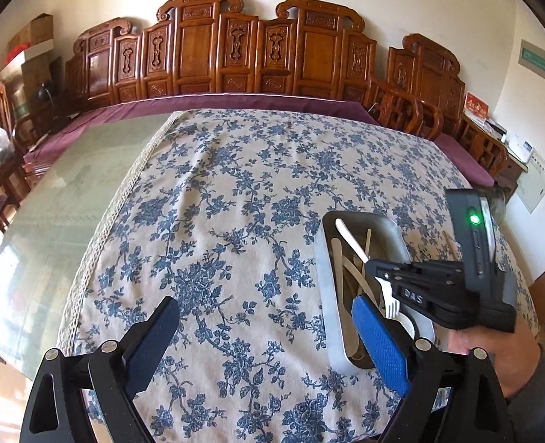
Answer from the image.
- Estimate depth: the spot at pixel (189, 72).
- 108.4 centimetres
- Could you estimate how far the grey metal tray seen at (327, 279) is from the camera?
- 25.3 centimetres
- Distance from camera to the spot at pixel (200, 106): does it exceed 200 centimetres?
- no
